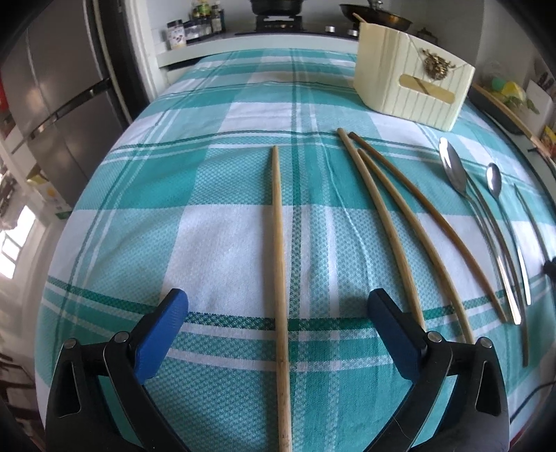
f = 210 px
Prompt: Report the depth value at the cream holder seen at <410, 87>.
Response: About 191 millimetres

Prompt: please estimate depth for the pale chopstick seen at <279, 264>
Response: About 122 millimetres

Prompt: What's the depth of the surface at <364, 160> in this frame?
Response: About 175 millimetres

